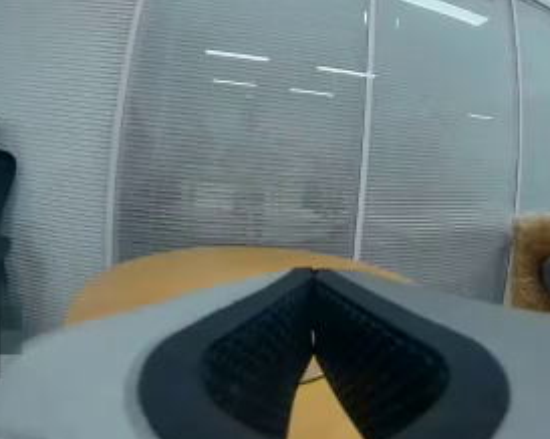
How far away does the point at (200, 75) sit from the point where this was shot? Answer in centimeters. 121
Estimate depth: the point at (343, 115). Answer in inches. 52
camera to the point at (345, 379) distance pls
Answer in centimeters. 11
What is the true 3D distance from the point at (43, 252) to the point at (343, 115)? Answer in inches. 60
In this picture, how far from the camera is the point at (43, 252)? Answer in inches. 51
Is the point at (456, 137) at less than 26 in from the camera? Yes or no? No
